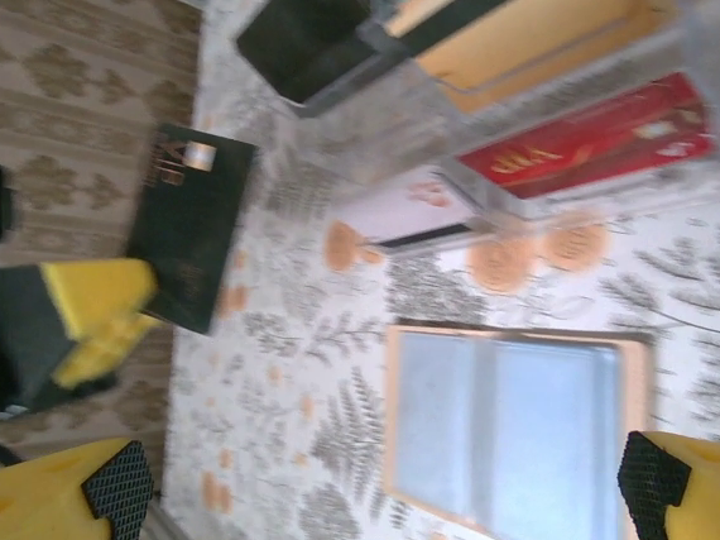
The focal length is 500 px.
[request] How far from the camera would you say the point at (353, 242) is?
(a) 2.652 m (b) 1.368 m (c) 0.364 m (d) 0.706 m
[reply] (c) 0.364 m
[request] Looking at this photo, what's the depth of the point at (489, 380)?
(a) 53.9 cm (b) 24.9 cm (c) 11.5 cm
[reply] (b) 24.9 cm
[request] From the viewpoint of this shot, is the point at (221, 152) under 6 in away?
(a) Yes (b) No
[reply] (b) No
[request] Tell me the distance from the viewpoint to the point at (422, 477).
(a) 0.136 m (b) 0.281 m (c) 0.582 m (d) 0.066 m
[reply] (b) 0.281 m
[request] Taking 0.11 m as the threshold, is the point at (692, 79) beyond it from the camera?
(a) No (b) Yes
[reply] (b) Yes
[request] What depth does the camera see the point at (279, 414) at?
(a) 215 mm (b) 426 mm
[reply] (b) 426 mm
